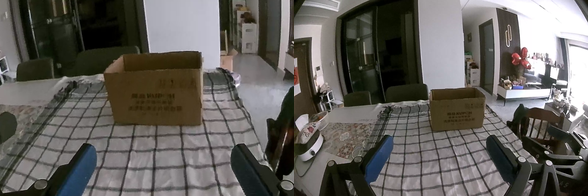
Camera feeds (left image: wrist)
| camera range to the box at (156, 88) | 16.8 in. |
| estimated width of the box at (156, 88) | 9.1 in. |
